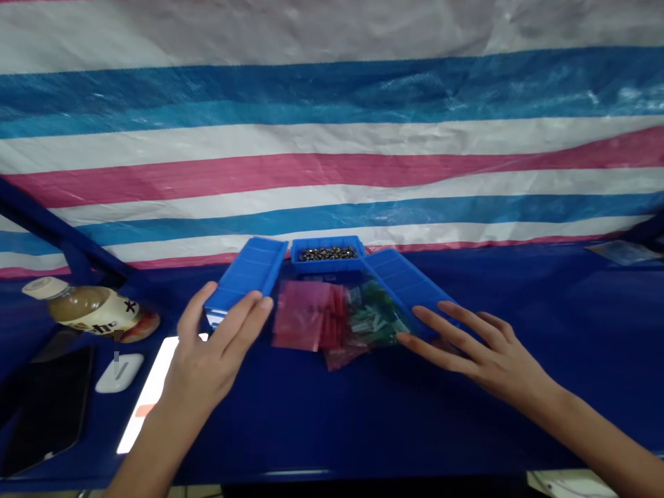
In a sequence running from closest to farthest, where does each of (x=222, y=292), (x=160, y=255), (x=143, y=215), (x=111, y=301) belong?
1. (x=222, y=292)
2. (x=111, y=301)
3. (x=143, y=215)
4. (x=160, y=255)

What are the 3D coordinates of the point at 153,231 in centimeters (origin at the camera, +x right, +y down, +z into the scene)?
(-36.2, -4.8, 40.7)

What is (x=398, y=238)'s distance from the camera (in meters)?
0.511

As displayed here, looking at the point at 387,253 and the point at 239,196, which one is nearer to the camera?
the point at 387,253

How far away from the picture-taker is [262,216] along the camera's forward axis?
42.7cm

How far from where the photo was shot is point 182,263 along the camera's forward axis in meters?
0.459

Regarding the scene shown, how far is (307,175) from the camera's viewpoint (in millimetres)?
390

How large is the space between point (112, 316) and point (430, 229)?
23.79 inches

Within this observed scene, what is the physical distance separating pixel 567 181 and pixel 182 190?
0.676 meters

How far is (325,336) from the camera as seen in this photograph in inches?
11.98

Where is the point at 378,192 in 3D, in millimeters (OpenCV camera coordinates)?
(87, -142, 428)

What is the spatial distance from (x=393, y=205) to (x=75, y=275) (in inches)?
26.43

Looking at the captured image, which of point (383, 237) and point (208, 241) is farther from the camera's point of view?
point (383, 237)

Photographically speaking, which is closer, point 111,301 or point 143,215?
point 111,301

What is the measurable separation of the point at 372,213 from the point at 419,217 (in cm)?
10.2

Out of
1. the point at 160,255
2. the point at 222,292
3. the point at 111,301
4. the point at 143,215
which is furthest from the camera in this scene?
the point at 160,255

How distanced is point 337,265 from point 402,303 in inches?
8.44

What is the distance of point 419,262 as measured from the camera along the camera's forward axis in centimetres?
57.3

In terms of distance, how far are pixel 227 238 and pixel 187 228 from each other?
8.1 cm

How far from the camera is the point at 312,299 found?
32.1 cm

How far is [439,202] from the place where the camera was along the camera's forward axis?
0.472m

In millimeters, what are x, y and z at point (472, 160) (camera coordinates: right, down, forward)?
(218, -183, 368)

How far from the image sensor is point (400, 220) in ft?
1.628
